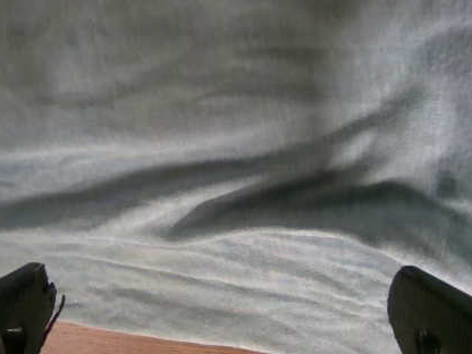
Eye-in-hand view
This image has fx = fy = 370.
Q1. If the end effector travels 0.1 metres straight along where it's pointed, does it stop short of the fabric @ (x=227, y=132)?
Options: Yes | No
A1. No

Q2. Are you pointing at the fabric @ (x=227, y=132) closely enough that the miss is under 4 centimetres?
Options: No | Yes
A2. Yes

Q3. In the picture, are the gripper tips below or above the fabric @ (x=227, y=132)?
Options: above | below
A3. below

